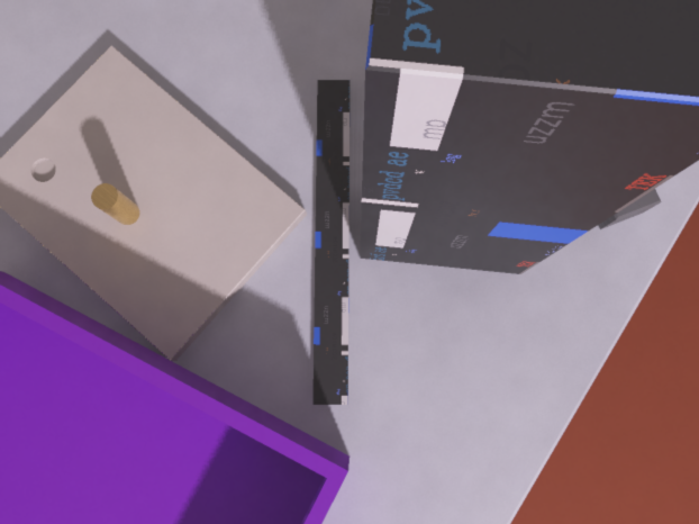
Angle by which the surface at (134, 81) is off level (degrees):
0°
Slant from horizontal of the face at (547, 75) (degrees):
0°
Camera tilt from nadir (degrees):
10°
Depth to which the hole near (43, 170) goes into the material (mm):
5 mm
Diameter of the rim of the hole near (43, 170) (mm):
14 mm
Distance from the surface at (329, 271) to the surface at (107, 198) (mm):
123 mm
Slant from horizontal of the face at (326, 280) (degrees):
0°
